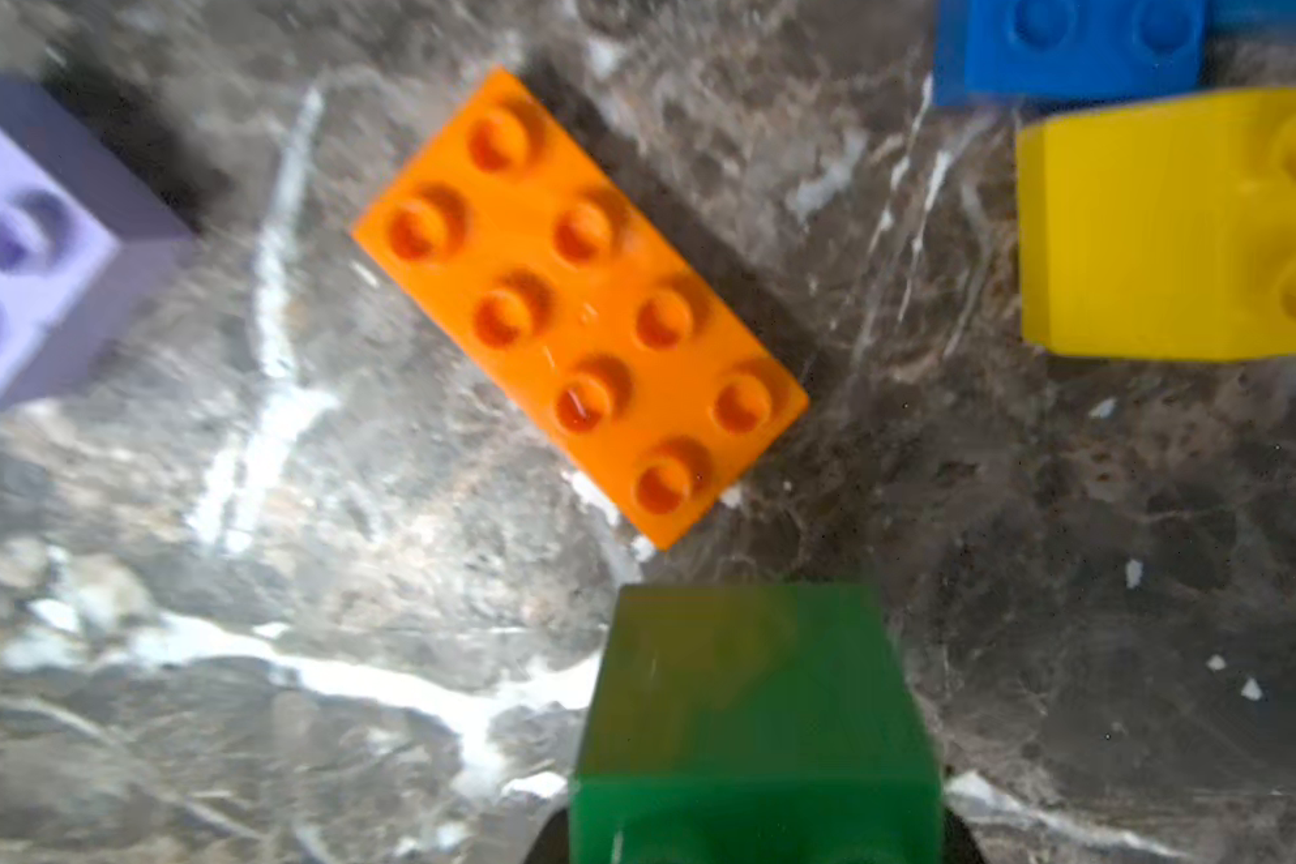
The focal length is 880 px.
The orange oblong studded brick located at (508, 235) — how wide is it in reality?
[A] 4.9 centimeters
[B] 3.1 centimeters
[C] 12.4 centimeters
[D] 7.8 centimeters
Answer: [B]
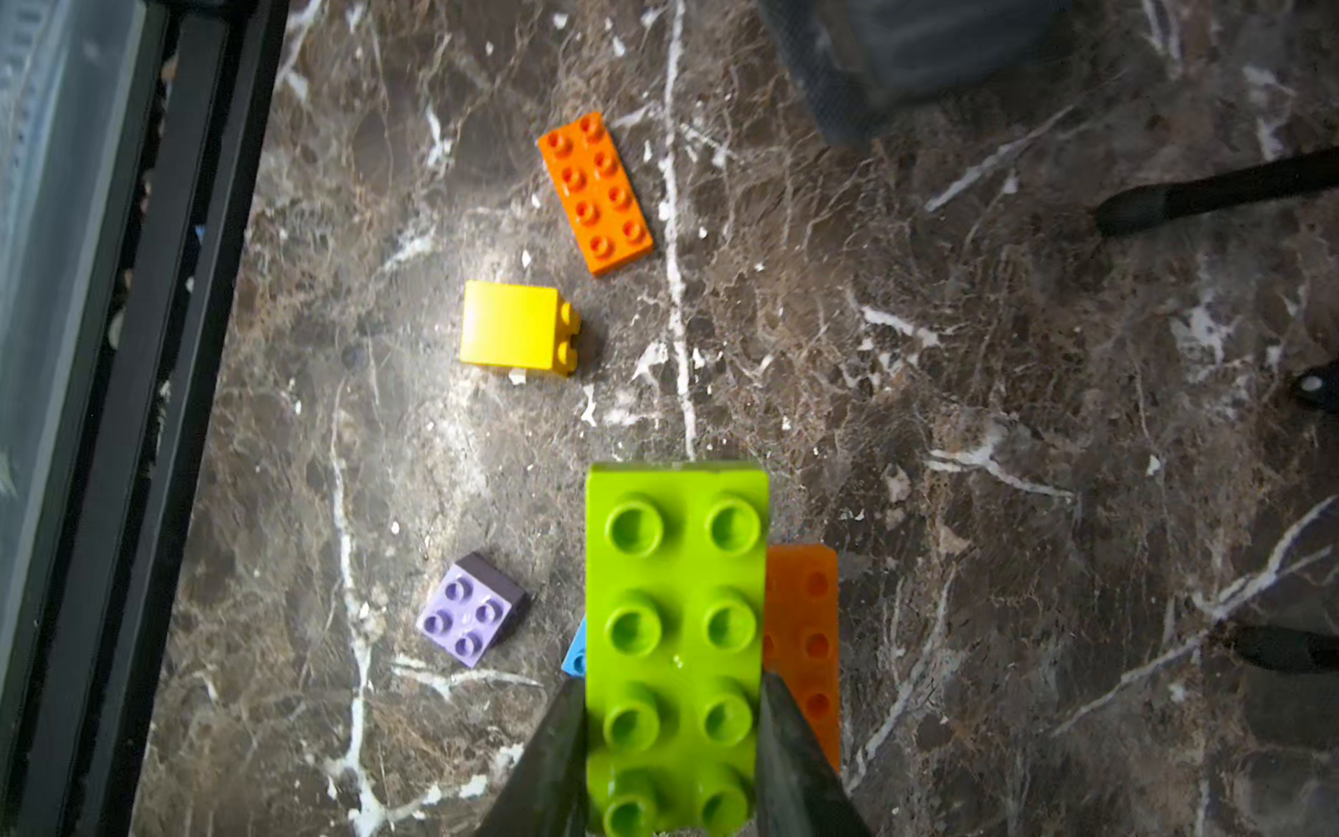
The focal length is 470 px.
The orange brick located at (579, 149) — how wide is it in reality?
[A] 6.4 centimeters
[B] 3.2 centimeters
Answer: [B]
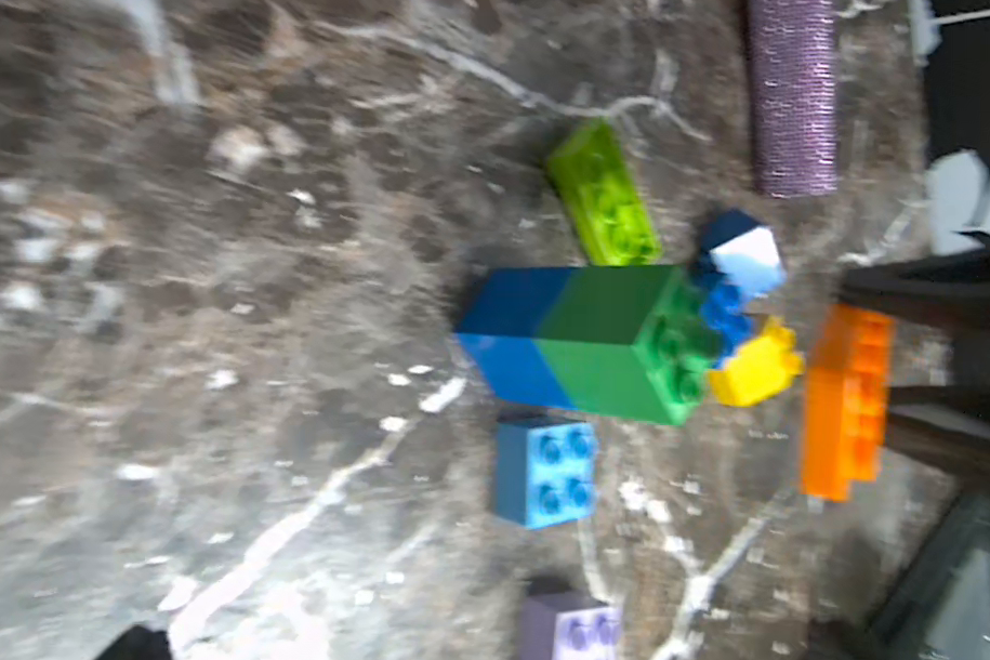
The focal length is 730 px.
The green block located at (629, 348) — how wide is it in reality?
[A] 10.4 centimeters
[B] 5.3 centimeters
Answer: [B]
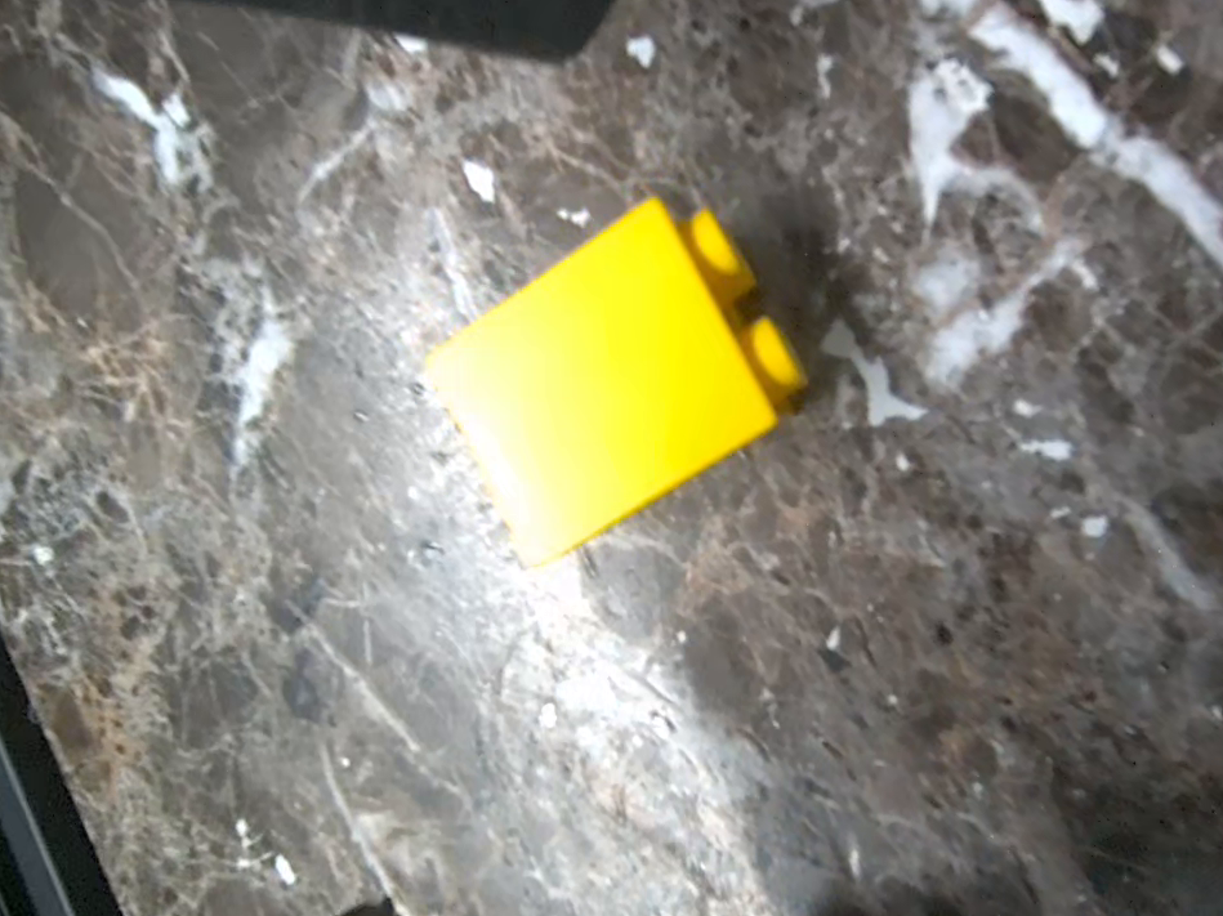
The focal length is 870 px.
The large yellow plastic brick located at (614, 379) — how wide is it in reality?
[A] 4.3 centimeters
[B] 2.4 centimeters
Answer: [A]
